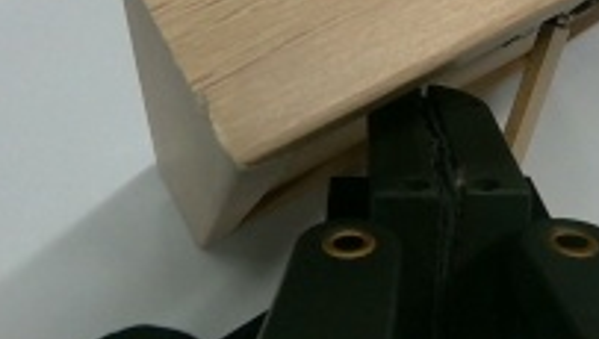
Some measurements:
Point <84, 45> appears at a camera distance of 209 mm.
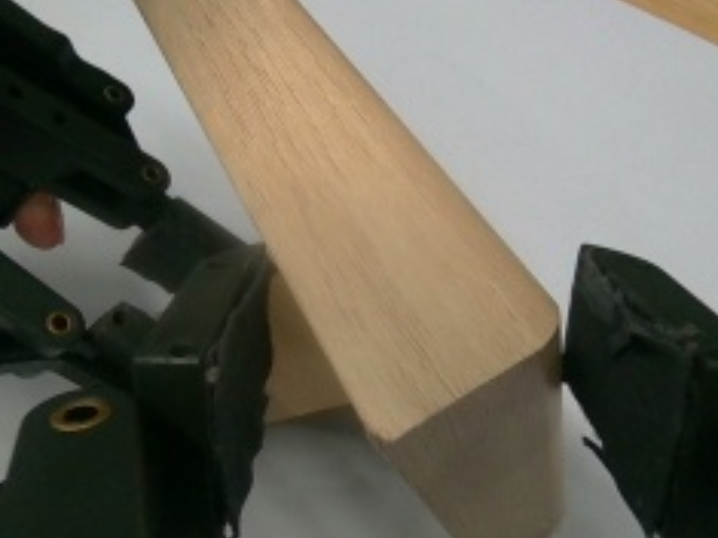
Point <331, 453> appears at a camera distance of 199 mm.
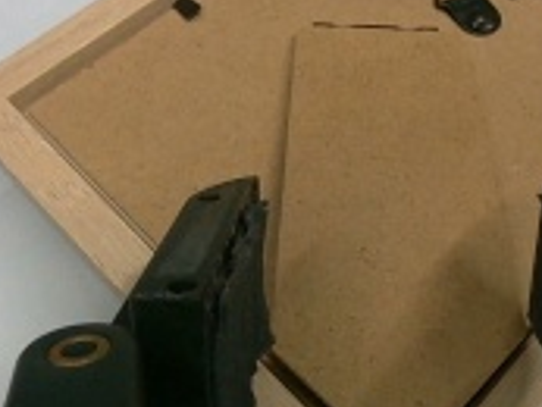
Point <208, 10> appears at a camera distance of 152 mm.
